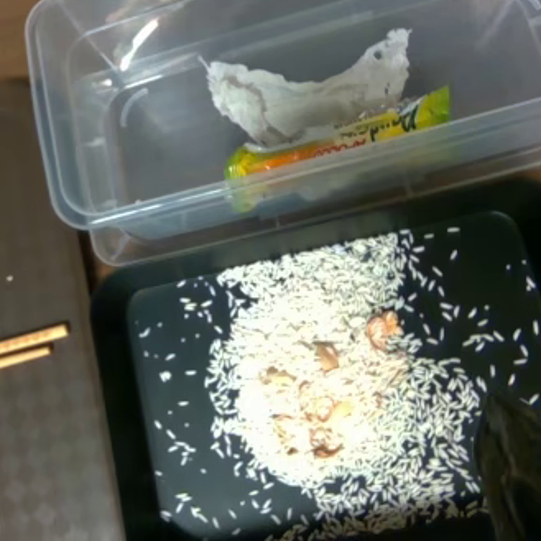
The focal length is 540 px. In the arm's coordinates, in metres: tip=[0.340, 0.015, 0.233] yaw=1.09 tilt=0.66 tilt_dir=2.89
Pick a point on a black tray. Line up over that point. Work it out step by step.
Black tray: pixel (540, 278)
Going straight down, the gripper lands at: (273, 382)
Gap right in the image ≈ 0.156 m
Gap up in the image ≈ 0.061 m
Image right, in the arm's axes = (cos(yaw), sin(yaw)) = (cos(1.09), sin(1.09)) = (0.462, 0.887)
Image up, in the arm's axes = (-sin(yaw), cos(yaw)) = (-0.887, 0.462)
Move = gap right · image right + gap up · image up = 0.156 · (0.462, 0.887) + 0.061 · (-0.887, 0.462) = (0.018, 0.167) m
Goal = tip + move = (0.340, 0.015) + (0.018, 0.167) = (0.358, 0.182) m
Distance to move = √(0.018² + 0.167²) = 0.168 m
Already lined up (within 0.02 m)? 0.168 ≥ 0.02, so no
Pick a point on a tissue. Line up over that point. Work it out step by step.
Tissue: pixel (301, 89)
Going straight down, the gripper lands at: (273, 382)
Gap right in the image ≈ 0.022 m
Gap up in the image ≈ 0.180 m
Image right, in the arm's axes = (cos(yaw), sin(yaw)) = (cos(1.09), sin(1.09)) = (0.462, 0.887)
Image up, in the arm's axes = (-sin(yaw), cos(yaw)) = (-0.887, 0.462)
Move = gap right · image right + gap up · image up = 0.022 · (0.462, 0.887) + 0.180 · (-0.887, 0.462) = (-0.149, 0.103) m
Goal = tip + move = (0.340, 0.015) + (-0.149, 0.103) = (0.191, 0.118) m
Distance to move = √((-0.149)² + 0.103²) = 0.181 m
Already lined up (within 0.02 m)? 0.181 ≥ 0.02, so no
